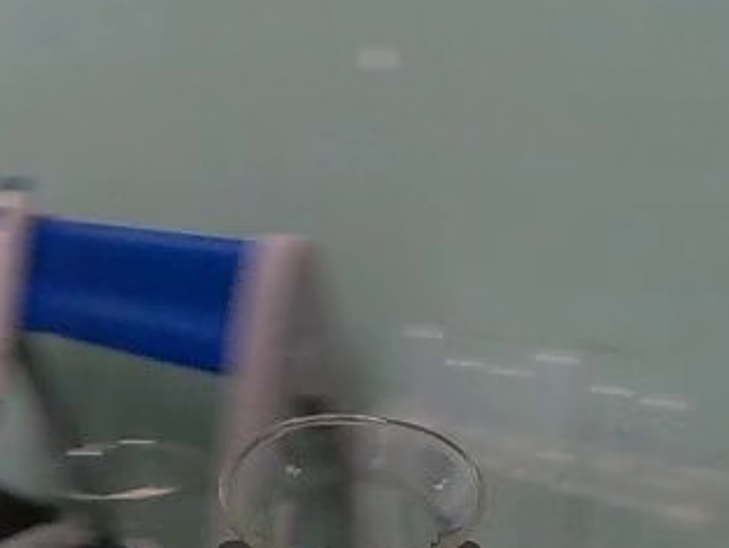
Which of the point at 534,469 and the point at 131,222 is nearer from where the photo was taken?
the point at 534,469

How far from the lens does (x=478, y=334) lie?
485mm

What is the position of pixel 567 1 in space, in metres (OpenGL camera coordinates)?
(0.092, 0.125, -0.427)

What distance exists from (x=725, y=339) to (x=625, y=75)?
124mm

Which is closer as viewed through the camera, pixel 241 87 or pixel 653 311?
pixel 653 311

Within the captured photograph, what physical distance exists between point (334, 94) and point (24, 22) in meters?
0.29

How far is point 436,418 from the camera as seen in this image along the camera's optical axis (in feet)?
1.46

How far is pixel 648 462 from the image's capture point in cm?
39.0

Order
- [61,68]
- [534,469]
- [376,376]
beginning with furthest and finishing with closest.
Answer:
[61,68] → [376,376] → [534,469]

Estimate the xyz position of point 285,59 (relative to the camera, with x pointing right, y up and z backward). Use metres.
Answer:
(-0.046, 0.124, -0.529)

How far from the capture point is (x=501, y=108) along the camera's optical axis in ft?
1.49

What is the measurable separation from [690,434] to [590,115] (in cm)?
15.3

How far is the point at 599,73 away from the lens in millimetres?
423

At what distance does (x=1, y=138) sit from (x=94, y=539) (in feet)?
1.11

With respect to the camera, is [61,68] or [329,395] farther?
[61,68]

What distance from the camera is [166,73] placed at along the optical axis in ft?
1.93

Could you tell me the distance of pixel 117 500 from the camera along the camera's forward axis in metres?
0.52

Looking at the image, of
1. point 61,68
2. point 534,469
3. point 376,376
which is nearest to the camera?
point 534,469

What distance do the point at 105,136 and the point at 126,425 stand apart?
0.697 feet

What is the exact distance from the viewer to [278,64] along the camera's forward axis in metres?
0.53

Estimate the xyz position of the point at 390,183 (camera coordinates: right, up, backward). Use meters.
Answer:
(0.013, 0.049, -0.501)

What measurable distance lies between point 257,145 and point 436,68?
13.3 cm

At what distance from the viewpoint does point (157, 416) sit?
2.134 ft
